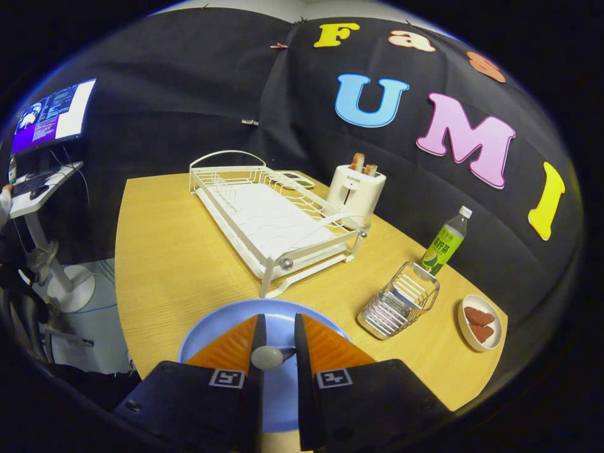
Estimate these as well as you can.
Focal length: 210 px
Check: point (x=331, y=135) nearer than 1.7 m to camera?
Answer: Yep.
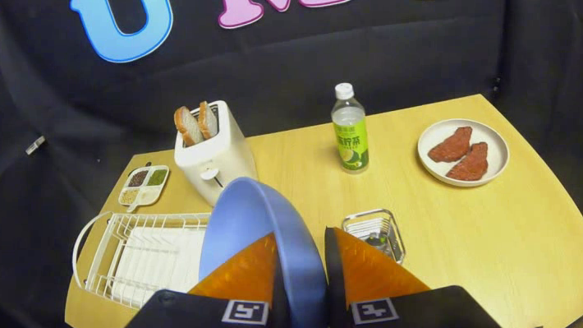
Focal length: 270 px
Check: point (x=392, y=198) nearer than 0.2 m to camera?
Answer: Nope.
